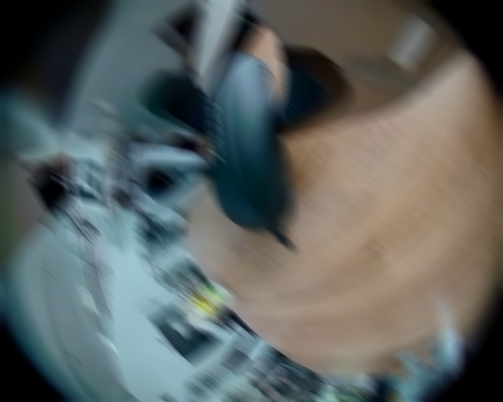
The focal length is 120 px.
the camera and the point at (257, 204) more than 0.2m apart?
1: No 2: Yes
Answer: 1
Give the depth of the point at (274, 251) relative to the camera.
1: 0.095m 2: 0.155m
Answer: 2
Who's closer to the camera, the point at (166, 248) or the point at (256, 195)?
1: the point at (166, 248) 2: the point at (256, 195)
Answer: 2
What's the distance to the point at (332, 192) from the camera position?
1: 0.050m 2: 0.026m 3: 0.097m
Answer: 3
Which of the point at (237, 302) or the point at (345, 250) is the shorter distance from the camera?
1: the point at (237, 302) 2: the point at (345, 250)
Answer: 2
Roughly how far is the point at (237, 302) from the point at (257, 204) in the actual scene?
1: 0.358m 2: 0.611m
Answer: 1
